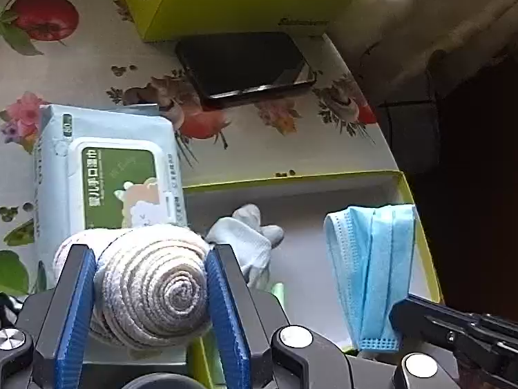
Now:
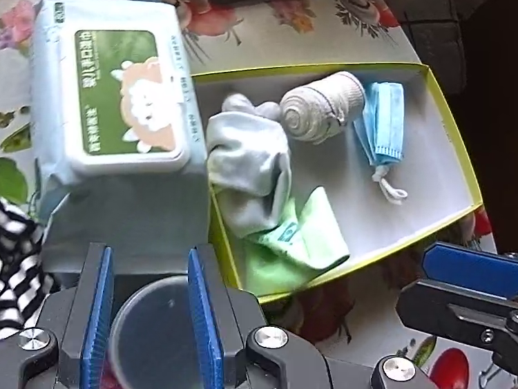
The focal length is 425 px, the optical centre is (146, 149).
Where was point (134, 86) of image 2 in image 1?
[134, 207]
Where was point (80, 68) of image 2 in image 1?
[86, 186]
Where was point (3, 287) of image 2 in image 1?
hidden
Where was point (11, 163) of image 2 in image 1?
[14, 256]
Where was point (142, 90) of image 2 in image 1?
[141, 210]
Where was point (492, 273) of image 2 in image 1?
moved
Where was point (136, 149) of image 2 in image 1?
hidden
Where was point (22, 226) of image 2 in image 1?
hidden
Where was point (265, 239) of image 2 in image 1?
hidden
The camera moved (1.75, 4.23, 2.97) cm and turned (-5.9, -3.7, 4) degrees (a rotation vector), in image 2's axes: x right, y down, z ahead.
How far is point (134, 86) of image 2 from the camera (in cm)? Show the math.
In image 1: (134, 207)
Lens distortion: small
With the camera's turn undone = (134, 207) rotated by (5.9, 3.7, -4) degrees = (164, 163)
Shift in y = 163 - 86 = 77 px
Pixels from centre = 163 - 149 = 14 px
Depth = (focal length * move down - pixels from centre * move ahead) / shift = (425 * 4.23 - 14 * 2.97) / 77 = (1797.75 - 41.58) / 77 = 1756.17 / 77 = 22.8 cm
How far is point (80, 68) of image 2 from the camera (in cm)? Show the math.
In image 1: (86, 186)
Lens distortion: small
With the camera's turn undone = (86, 186) rotated by (5.9, 3.7, -4) degrees = (115, 145)
Shift in y = 145 - 68 = 77 px
Pixels from centre = 145 - 149 = -4 px
Depth = (focal length * move down - pixels from centre * move ahead) / shift = (425 * 4.23 - (-4) * 2.97) / 77 = (1797.75 - (-11.88)) / 77 = 1809.63 / 77 = 23.5 cm
